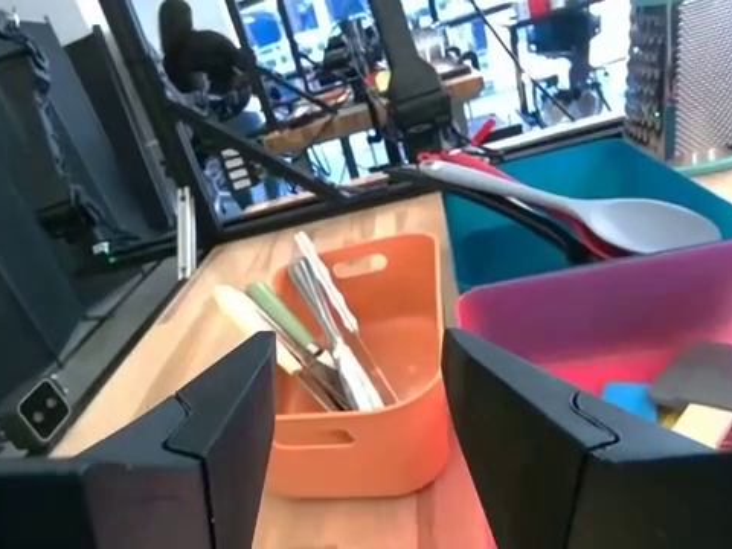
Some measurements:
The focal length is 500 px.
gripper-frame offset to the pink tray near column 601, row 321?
Right 17.1cm, down 8.9cm and forward 19.4cm
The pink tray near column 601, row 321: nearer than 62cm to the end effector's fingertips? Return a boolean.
True
